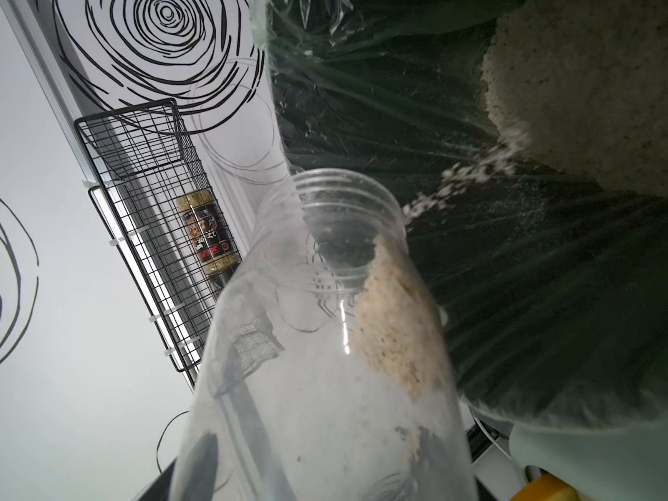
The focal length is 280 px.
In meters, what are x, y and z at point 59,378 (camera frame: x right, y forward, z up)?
(-0.364, 0.348, -0.159)

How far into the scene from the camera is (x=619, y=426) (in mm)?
82

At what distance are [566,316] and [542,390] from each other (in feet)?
0.136

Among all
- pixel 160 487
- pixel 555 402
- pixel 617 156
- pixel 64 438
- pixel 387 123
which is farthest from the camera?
pixel 64 438

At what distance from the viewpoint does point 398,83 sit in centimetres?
15.7

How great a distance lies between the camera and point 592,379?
9.9 cm

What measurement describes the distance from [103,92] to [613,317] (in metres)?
0.551

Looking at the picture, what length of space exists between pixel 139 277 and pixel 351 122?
0.355 meters

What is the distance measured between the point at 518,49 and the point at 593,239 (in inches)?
4.99

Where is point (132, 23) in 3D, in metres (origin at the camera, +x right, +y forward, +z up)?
(-0.290, 0.386, 0.305)

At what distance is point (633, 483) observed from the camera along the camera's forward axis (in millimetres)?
183

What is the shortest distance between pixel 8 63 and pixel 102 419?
1.460ft

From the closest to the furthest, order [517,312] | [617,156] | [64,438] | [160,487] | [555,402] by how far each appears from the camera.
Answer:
[160,487] < [555,402] < [517,312] < [617,156] < [64,438]

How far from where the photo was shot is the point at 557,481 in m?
0.224

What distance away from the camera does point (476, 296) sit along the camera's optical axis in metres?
0.150

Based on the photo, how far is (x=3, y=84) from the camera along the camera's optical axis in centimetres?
32.5

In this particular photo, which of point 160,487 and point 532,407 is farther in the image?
point 532,407

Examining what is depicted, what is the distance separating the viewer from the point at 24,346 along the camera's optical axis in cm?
33.6

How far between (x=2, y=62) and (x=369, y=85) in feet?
1.580

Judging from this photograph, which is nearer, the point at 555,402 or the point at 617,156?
the point at 555,402

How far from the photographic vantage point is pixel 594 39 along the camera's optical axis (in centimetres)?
17.3

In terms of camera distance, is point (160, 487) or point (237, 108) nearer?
point (160, 487)

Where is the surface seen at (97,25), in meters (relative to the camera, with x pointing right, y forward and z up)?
(-0.327, 0.369, 0.291)
